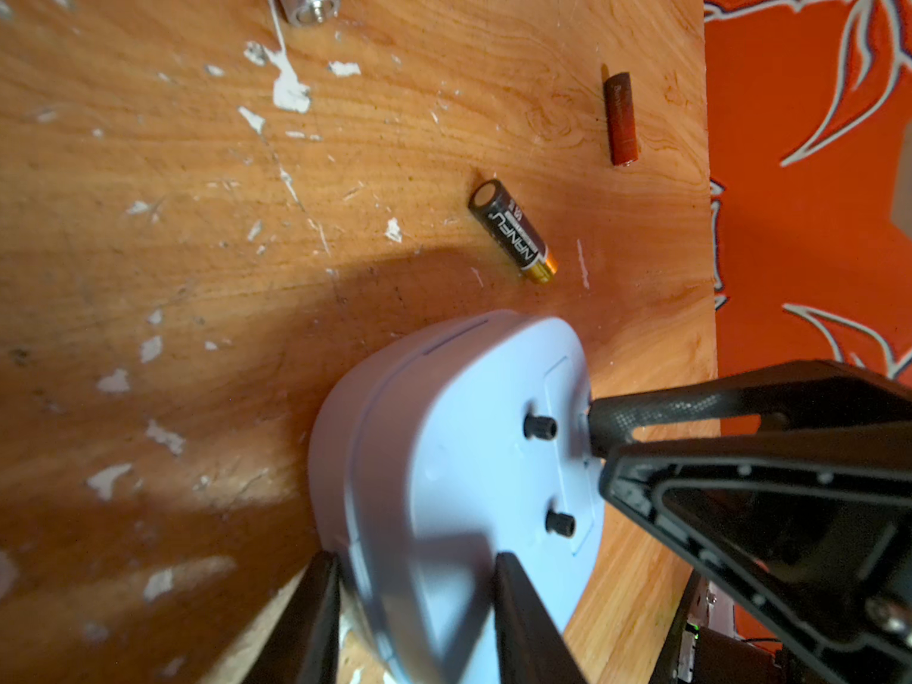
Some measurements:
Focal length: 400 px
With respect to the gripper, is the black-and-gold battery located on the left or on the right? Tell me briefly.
Right, as far as I can tell.
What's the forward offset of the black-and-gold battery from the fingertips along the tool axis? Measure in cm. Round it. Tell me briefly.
About 9 centimetres along the axis.
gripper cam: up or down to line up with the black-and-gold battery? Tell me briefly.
The answer is up.
